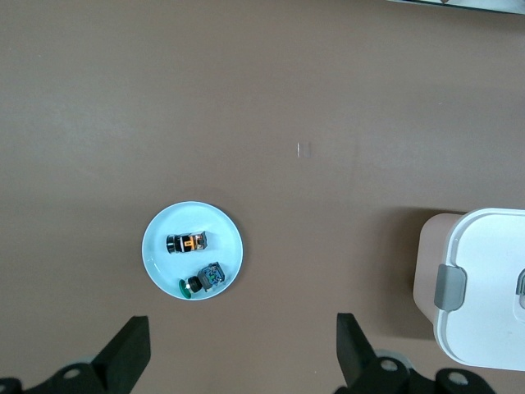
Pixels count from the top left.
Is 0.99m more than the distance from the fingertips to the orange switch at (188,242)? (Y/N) Y
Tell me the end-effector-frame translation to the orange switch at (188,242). left 5.0in; down 1.9in; forward 15.8in
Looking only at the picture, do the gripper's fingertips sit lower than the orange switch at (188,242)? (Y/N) Y
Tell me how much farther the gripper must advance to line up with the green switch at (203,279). 16.3in
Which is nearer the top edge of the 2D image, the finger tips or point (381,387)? the finger tips
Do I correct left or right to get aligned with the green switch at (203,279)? left
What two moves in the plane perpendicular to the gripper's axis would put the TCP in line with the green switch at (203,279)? left 4.1in; down 4.7in
